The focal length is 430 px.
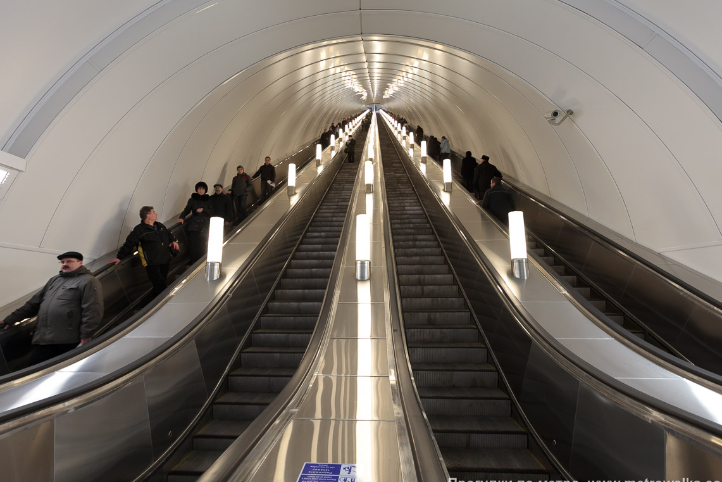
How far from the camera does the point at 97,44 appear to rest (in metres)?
5.95

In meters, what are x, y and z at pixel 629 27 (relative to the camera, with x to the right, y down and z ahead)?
(3.62, -2.87, 5.85)

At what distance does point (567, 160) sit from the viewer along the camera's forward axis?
33.7 ft

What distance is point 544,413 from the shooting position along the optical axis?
3589 mm

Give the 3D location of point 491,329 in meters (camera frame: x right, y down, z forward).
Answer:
(1.56, 1.05, 5.18)

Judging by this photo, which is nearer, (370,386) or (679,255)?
(370,386)

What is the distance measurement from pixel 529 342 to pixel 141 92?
7344 mm

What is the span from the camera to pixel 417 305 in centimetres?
655

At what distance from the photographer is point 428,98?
2261 cm

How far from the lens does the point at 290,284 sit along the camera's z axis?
763 cm

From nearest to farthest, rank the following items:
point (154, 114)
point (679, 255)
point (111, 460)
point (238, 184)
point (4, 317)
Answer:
point (111, 460) < point (4, 317) < point (679, 255) < point (154, 114) < point (238, 184)

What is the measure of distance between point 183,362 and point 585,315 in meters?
4.00

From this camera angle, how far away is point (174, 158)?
10.3 meters

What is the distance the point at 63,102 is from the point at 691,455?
24.2 feet

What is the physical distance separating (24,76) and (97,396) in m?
4.40

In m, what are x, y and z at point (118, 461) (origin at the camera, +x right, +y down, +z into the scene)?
(-1.70, 1.55, 3.05)

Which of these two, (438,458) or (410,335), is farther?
(410,335)

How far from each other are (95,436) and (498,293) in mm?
4059

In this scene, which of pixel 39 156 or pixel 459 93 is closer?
pixel 39 156

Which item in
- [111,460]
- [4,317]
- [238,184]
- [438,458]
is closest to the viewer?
[438,458]

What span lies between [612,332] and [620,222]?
541cm

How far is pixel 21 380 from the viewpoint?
3.60 meters

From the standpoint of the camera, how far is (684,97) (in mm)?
5899
